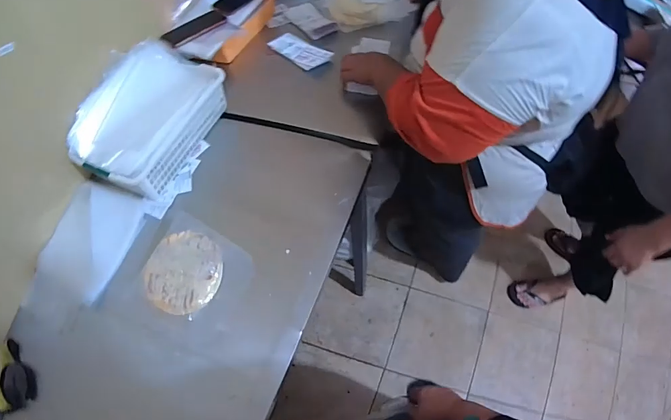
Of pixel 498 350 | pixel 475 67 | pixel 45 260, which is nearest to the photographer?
pixel 475 67

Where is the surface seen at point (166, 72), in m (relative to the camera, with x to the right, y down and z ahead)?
(-0.357, -0.308, 0.808)

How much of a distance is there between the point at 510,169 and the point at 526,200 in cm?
9.3

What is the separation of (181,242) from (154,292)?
0.104 m

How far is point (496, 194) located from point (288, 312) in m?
0.450

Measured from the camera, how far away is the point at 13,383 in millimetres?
560

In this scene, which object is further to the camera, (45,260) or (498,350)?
(498,350)

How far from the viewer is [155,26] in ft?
2.858

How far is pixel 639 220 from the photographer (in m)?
0.716

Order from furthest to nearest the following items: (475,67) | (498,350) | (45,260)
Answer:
1. (498,350)
2. (45,260)
3. (475,67)

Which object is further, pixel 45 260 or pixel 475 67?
pixel 45 260

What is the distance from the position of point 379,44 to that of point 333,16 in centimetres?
20.0

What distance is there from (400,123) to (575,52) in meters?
0.293

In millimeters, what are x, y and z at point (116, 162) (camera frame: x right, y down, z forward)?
(-406, -99, 688)

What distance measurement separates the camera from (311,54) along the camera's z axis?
937 mm

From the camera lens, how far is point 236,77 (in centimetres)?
95.1

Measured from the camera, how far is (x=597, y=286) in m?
1.031

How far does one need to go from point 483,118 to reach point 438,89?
7.6 centimetres

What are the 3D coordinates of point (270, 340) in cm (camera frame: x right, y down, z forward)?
(-10.1, 20.2, 61.0)

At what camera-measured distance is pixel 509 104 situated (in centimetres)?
51.5

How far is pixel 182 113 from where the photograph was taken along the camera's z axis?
73.1cm

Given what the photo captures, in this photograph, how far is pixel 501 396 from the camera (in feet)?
3.991
